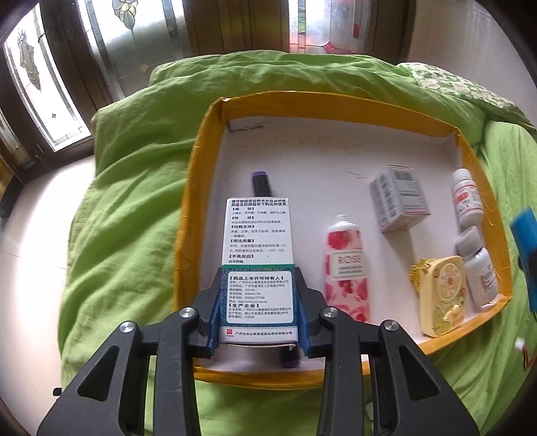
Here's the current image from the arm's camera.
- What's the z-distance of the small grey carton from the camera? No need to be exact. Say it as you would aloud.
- Thirteen centimetres.
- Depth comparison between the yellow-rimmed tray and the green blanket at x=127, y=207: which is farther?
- The green blanket.
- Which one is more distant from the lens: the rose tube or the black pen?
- The black pen.
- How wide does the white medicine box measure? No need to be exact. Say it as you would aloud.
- Three centimetres.
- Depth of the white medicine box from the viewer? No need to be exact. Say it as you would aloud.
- Ten centimetres.
